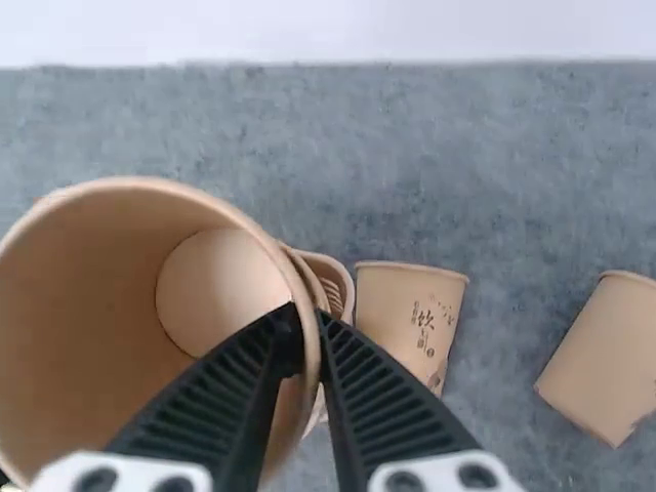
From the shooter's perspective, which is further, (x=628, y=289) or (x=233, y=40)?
(x=233, y=40)

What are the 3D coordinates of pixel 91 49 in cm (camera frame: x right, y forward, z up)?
(-23.5, 44.1, 18.8)

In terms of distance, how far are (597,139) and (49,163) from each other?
1.516 ft

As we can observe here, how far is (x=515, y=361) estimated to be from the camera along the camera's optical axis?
0.31 meters

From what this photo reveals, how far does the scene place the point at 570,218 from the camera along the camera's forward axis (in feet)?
1.14

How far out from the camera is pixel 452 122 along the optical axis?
0.38m

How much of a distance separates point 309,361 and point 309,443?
21.2 cm

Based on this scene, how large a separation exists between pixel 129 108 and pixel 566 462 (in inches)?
17.46

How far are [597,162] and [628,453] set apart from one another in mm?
209

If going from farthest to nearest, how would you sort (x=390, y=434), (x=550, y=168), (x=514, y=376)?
(x=550, y=168) → (x=514, y=376) → (x=390, y=434)

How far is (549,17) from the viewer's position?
0.38 metres

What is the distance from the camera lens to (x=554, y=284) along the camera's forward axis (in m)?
0.33

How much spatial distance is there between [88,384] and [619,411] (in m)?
0.26

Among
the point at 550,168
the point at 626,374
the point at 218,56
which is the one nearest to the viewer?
the point at 626,374

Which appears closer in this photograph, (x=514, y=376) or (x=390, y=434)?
(x=390, y=434)

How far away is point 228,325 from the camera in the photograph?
0.19m

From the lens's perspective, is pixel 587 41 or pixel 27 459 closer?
pixel 27 459

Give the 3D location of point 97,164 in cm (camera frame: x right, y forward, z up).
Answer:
(-20.9, 40.3, 7.1)

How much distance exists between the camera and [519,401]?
305 millimetres

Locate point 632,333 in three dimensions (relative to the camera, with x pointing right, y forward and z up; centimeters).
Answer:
(16.2, 25.6, -4.8)

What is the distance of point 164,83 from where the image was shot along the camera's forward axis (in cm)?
42.8

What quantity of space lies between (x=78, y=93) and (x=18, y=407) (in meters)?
0.39

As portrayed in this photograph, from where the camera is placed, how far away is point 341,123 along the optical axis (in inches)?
15.48
